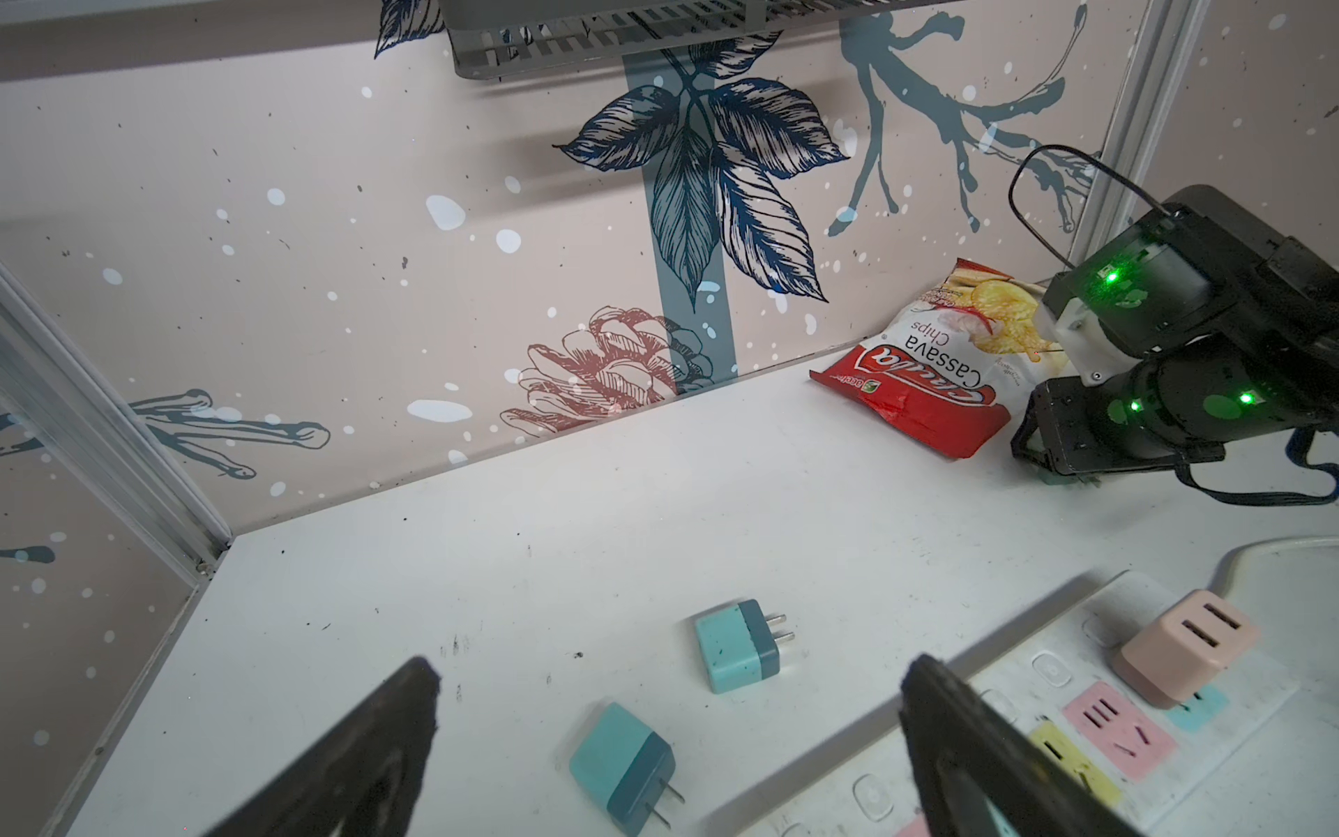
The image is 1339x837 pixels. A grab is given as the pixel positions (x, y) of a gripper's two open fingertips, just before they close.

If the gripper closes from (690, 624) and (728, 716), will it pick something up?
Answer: Yes

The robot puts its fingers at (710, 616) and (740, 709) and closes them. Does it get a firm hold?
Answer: Yes

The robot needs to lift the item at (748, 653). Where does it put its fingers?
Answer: [[688, 670], [783, 638]]

